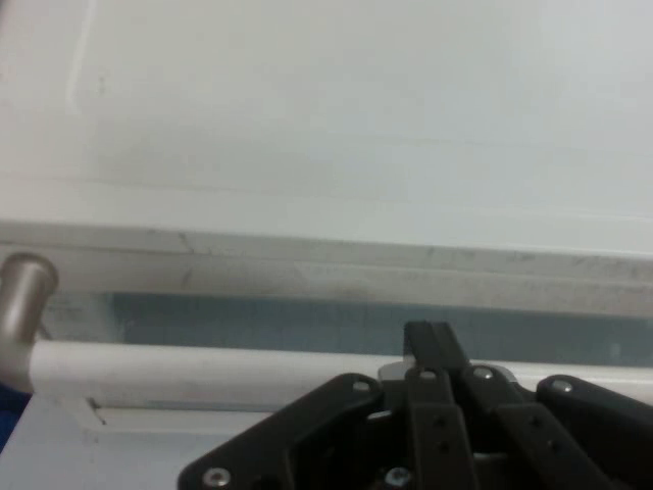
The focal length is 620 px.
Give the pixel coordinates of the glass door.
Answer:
(255, 322)

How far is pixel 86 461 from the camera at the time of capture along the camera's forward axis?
0.49m

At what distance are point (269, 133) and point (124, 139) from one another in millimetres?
59

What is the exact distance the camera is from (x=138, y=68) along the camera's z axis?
0.885 feet

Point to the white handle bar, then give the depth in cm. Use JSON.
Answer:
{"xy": [204, 362], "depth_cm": 22.6}

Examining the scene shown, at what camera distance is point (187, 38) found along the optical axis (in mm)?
282

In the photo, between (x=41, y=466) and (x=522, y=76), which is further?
(x=41, y=466)

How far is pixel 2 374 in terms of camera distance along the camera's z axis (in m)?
0.22

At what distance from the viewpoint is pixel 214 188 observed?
24.4 centimetres

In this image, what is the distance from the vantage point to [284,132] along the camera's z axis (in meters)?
0.26

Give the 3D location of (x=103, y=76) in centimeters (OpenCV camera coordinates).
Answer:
(-9.5, -7.2, 26.6)

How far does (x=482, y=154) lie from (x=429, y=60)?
0.06 meters

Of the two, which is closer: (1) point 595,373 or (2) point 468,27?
(1) point 595,373

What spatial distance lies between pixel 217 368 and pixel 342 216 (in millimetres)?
75

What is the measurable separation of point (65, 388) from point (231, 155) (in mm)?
108

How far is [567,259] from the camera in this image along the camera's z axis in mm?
251

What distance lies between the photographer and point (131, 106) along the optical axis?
26.0 cm

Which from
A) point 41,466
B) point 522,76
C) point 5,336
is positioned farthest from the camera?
point 41,466

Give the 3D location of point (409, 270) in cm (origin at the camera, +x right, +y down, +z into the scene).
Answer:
(3.4, 1.1, 25.5)
